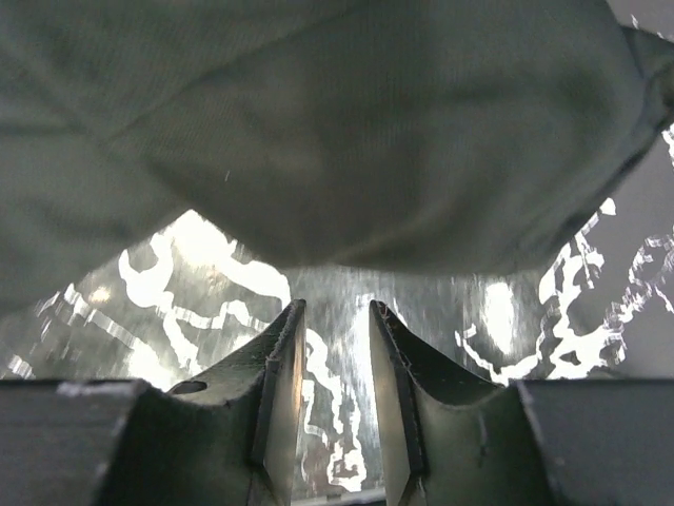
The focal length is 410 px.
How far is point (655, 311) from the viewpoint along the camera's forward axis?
0.20m

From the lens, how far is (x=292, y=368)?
110 mm

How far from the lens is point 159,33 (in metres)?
0.12

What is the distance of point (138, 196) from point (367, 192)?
84 millimetres

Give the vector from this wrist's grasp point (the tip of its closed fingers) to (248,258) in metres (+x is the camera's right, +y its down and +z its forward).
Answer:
(-0.036, -0.019, 0.019)

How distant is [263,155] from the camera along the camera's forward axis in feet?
0.48

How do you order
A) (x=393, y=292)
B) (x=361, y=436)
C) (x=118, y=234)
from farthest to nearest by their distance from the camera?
(x=361, y=436) → (x=393, y=292) → (x=118, y=234)

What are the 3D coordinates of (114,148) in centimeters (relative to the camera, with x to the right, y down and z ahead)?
(-7.8, -3.7, 14.0)

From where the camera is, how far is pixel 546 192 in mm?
161

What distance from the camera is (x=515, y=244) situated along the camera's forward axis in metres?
0.17

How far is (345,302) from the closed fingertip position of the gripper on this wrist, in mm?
34

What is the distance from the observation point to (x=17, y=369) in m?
0.19

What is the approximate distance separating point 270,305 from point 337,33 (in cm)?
10.9

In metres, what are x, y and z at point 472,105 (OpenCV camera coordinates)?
(0.045, -0.052, 0.142)

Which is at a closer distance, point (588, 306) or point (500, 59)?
point (500, 59)

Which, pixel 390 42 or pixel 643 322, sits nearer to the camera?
pixel 390 42

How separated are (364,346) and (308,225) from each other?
0.07 meters

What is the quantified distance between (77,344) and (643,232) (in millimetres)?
255

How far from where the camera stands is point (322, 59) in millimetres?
130

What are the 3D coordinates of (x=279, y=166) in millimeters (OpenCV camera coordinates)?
(-22, -33, 148)

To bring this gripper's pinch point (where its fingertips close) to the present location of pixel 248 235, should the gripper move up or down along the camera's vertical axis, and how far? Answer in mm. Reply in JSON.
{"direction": "up", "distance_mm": 28}

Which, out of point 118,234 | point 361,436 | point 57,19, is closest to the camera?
point 57,19

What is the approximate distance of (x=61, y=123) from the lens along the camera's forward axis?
0.442ft

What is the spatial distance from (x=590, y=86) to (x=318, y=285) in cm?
12.4

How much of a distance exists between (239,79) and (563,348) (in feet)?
0.64

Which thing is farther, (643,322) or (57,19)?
(643,322)

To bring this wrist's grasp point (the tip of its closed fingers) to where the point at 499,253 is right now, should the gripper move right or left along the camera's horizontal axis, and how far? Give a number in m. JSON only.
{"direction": "right", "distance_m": 0.069}
